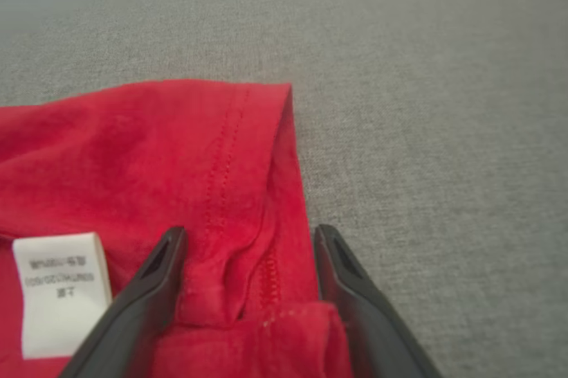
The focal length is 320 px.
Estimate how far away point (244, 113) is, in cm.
10.4
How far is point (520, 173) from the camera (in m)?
0.099
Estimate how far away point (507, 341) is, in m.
0.075
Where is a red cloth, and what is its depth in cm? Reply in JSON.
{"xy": [132, 160], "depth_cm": 10.4}
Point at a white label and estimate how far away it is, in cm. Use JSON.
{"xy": [61, 261], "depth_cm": 7.8}
